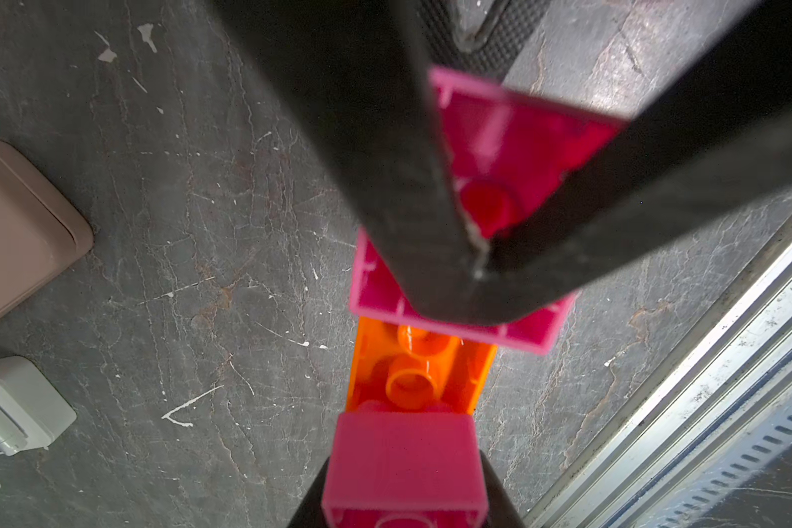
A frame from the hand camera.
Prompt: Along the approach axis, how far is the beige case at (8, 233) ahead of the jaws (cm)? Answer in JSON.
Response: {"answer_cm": 10.7}

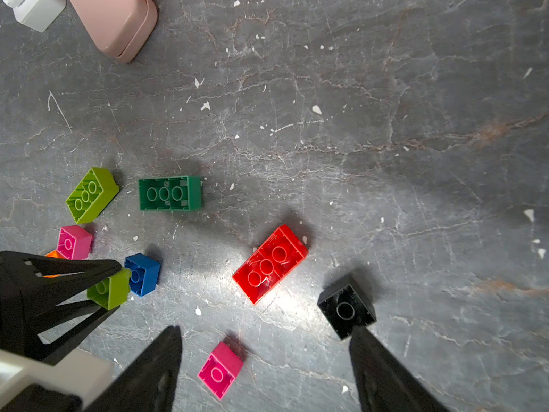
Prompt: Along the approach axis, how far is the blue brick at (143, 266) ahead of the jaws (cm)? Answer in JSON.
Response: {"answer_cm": 13.5}

